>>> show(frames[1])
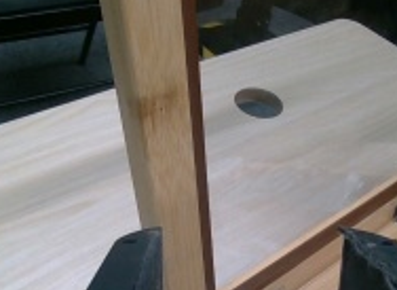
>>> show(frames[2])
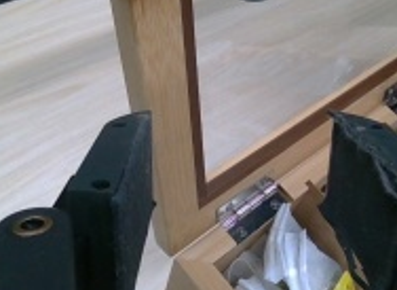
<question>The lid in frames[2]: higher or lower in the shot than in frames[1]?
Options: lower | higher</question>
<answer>higher</answer>
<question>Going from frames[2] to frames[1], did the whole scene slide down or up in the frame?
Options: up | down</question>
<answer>down</answer>
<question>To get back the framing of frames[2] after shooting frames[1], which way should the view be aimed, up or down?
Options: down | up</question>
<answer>down</answer>
